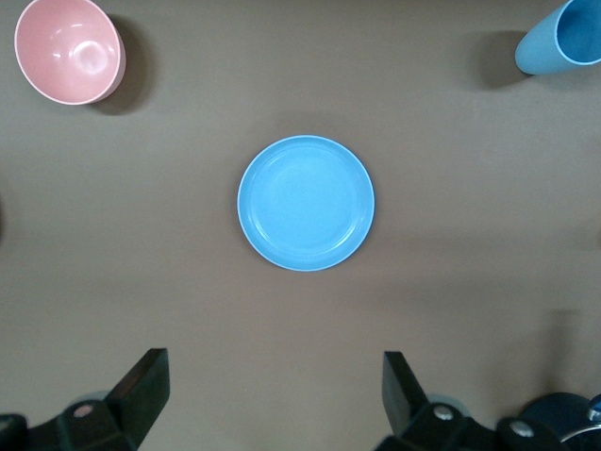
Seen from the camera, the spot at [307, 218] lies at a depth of 21.7in.
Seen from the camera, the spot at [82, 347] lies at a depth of 23.6in.
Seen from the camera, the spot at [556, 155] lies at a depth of 20.9in.
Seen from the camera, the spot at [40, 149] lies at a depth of 21.4in.
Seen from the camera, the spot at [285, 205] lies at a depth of 21.6in.
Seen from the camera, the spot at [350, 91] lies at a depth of 20.5in.
